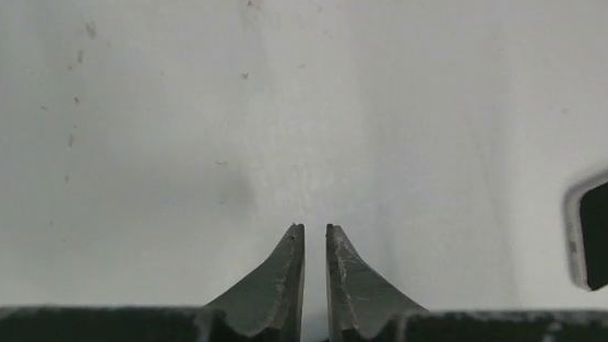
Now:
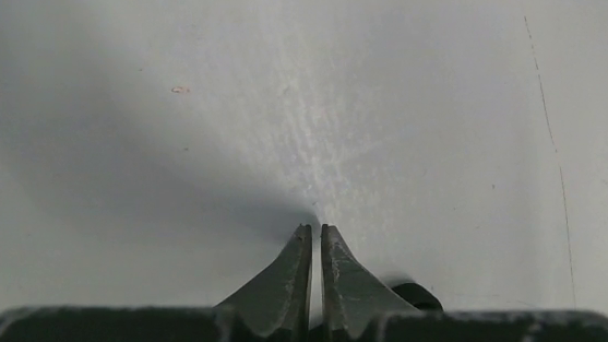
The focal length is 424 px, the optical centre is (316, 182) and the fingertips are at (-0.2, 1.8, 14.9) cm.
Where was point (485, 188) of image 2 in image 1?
[442, 249]
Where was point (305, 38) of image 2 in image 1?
[309, 132]
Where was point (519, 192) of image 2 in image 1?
[470, 255]
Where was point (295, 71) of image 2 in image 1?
[301, 154]
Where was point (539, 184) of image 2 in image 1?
[487, 249]
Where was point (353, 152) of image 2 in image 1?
[339, 213]
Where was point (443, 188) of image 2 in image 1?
[409, 246]
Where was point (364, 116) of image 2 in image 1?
[349, 187]
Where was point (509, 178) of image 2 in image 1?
[462, 243]
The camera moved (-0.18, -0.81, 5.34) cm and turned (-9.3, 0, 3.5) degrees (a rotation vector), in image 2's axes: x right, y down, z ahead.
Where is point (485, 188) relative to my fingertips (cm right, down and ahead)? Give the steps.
In image 1: (442, 249)
Lens distortion: small
Without the rotation = (442, 249) rotated by (9.3, 0, -3.5) degrees = (442, 172)
Disparity in x = 442 - 485 = -43 px
Pixels from centre = 442 - 316 = 126 px
Depth = (focal length * move right - pixels from centre * move ahead) / disparity = (424 * (-0.18) - 126 * 5.34) / (-43) = (-76.32 - 672.84) / (-43) = -749.16 / (-43) = 17.4 cm
Right of the camera = (x - centre x) * depth / focal length = (485 - 316) * 17.4 / 424 = 6.9 cm
Down from the camera = (y - centre y) * depth / focal length = (188 - 182) * 17.4 / 424 = 0.2 cm
Offset = (right, down, depth) - fingertips = (6.9, 0.2, 17.4) - (-0.2, 1.8, 14.9) = (7.1, -1.6, 2.5) cm
Between the fingers? no
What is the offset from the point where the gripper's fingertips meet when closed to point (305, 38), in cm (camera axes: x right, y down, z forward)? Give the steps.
In image 1: (309, 132)
Lens distortion: small
Without the rotation = (309, 132) rotated by (9.3, 0, -3.5) degrees = (303, 61)
Disparity in y = 61 - 38 = 23 px
Pixels from centre = 61 - 182 = -121 px
Depth = (focal length * move down - pixels from centre * move ahead) / disparity = (424 * (-0.81) - (-121) * 5.34) / 23 = (-343.44 - (-646.14)) / 23 = 302.7 / 23 = 13.2 cm
Right of the camera = (x - centre x) * depth / focal length = (305 - 316) * 13.2 / 424 = -0.3 cm
Down from the camera = (y - centre y) * depth / focal length = (38 - 182) * 13.2 / 424 = -4.5 cm
Offset = (right, down, depth) - fingertips = (-0.3, -4.5, 13.2) - (-0.2, 1.8, 14.9) = (-0.1, -6.3, -1.7) cm
Between the fingers? no
